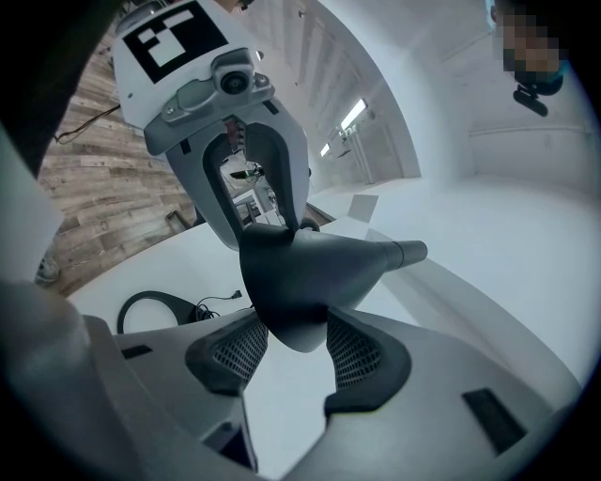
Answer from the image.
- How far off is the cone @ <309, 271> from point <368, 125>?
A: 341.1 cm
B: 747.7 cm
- A
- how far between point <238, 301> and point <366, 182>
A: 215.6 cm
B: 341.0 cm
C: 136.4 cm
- B
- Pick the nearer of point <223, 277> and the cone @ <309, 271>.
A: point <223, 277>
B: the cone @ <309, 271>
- B
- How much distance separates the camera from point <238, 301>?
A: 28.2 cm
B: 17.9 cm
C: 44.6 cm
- C
